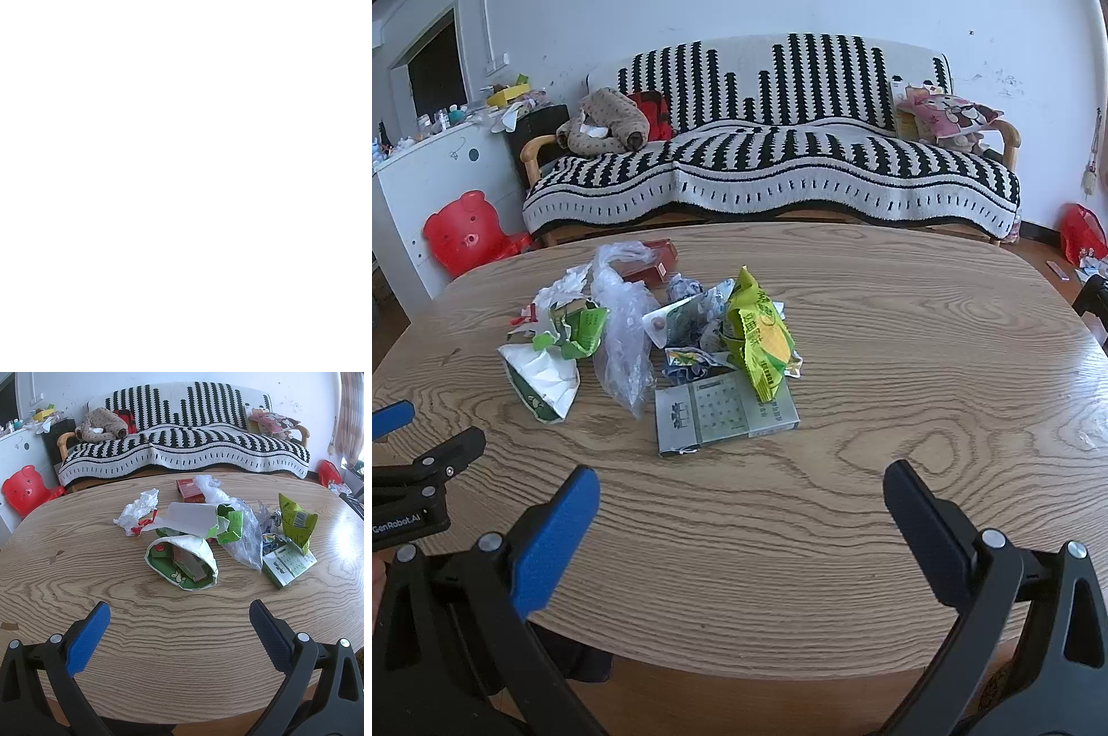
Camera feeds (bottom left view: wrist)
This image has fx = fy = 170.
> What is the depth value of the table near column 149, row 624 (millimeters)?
190 mm
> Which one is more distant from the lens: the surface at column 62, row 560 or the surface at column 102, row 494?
the surface at column 102, row 494
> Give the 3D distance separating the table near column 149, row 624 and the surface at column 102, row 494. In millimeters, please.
378 mm
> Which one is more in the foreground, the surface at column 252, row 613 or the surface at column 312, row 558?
the surface at column 252, row 613
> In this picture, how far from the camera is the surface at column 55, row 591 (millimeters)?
219 mm
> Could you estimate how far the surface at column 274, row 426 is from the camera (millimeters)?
817 mm
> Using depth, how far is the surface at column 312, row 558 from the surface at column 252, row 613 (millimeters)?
209 mm
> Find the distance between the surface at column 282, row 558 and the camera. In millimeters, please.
231 mm
